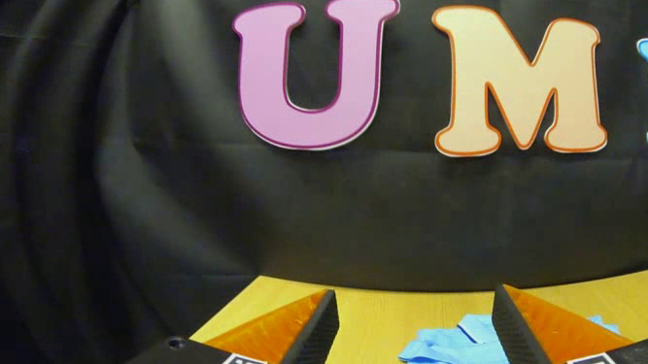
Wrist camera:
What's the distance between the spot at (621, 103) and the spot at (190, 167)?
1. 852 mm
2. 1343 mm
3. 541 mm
1. 852 mm
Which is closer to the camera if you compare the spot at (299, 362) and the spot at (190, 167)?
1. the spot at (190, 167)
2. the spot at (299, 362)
2. the spot at (299, 362)
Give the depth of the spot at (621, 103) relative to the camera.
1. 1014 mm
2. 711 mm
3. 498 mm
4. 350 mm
4. 350 mm
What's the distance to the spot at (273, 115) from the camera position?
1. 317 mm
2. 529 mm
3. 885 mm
2. 529 mm
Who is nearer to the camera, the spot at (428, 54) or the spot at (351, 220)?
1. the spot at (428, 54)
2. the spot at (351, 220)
1. the spot at (428, 54)
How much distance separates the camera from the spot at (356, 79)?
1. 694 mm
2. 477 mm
2. 477 mm
